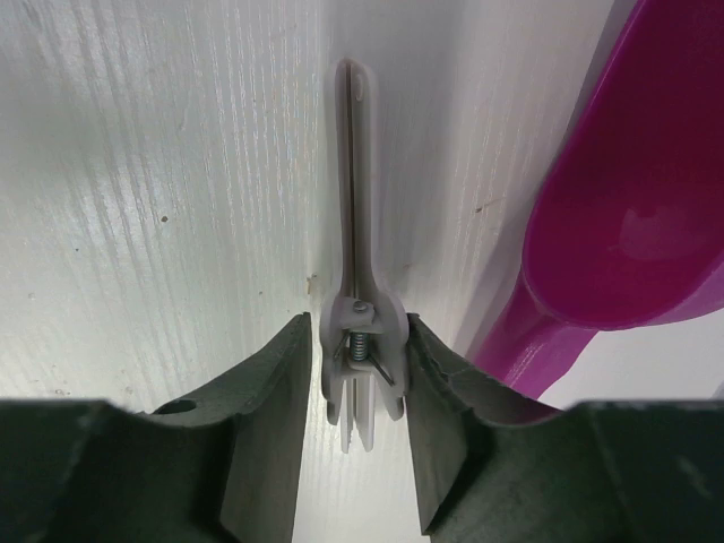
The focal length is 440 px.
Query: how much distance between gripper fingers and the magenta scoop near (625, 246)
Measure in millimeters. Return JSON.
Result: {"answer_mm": 83}
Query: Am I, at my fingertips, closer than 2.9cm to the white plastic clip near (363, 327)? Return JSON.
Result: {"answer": true}
